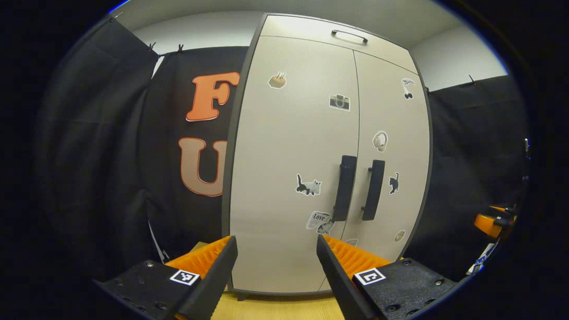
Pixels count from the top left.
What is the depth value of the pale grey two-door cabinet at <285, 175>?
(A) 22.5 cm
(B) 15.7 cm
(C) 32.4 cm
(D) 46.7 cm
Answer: C
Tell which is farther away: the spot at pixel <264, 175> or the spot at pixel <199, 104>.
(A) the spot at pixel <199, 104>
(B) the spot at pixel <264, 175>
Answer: A
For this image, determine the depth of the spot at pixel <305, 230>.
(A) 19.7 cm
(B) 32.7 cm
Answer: B
